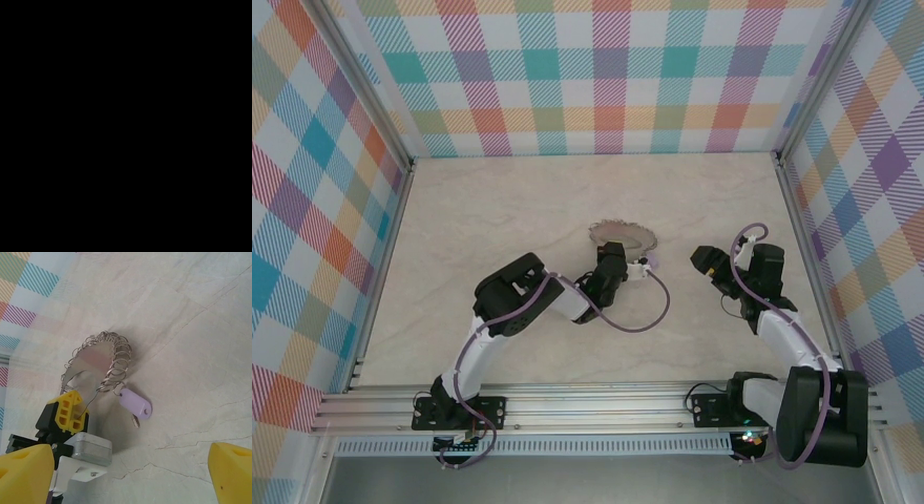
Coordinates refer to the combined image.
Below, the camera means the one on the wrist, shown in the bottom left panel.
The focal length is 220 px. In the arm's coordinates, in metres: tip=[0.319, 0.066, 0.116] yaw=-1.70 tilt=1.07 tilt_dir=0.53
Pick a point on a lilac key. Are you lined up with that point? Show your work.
Lilac key: at (135, 402)
Spot straight below the gripper: (236, 448)
Offset right in the image ≈ -0.101 m
Offset up in the image ≈ 0.048 m
Image right, in the arm's axes = (cos(yaw), sin(yaw)) = (cos(-1.70), sin(-1.70)) = (-0.129, -0.992)
Image up, in the arm's axes = (-sin(yaw), cos(yaw)) = (0.992, -0.129)
Move = offset right · image right + offset up · image up = -0.101 · (-0.129, -0.992) + 0.048 · (0.992, -0.129) = (0.061, 0.094) m
Target = tip + move = (0.319, 0.066) + (0.061, 0.094) = (0.380, 0.160) m
Length of the move = √(0.061² + 0.094²) = 0.112 m
Lined up (within 0.02 m)? 0.112 ≥ 0.02, so no
